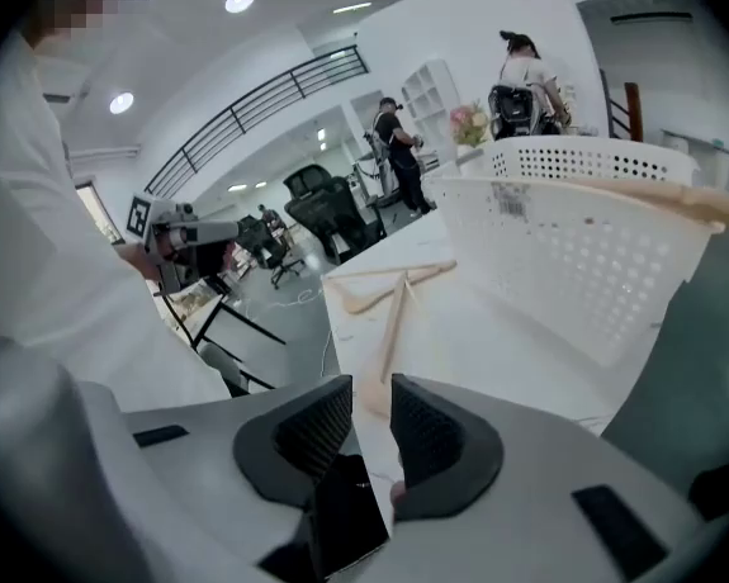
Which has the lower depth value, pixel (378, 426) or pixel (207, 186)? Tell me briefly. Should be pixel (378, 426).
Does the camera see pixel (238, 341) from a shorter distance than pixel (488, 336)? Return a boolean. False
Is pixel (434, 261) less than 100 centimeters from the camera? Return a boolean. True
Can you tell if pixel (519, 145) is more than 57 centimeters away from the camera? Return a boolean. False
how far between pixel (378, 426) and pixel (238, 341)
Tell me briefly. Roughly 259.9 centimeters.
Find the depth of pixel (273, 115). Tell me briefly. Approximately 295.4 centimeters.
